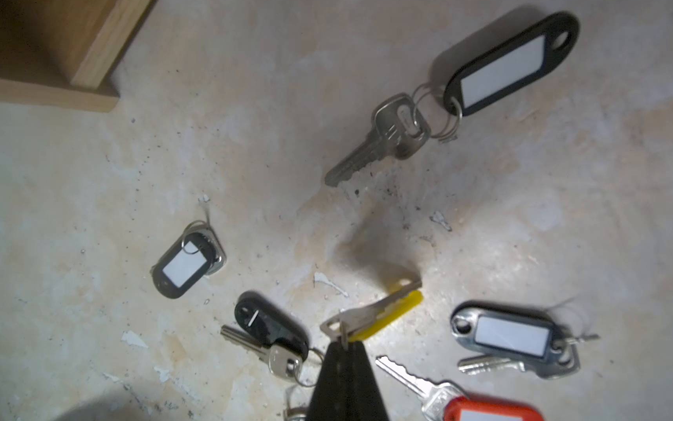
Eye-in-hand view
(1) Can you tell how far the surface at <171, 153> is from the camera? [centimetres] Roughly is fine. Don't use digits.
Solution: fourteen centimetres
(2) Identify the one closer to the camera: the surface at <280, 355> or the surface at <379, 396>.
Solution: the surface at <379, 396>
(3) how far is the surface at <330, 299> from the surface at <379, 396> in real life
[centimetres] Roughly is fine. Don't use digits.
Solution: eight centimetres
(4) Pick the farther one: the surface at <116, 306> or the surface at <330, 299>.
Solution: the surface at <116, 306>
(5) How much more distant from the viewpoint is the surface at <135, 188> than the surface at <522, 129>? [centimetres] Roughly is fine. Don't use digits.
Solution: four centimetres
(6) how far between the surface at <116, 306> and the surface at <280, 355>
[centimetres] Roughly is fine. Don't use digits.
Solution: twelve centimetres
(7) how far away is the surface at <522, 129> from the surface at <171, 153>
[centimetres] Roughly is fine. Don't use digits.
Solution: seventeen centimetres
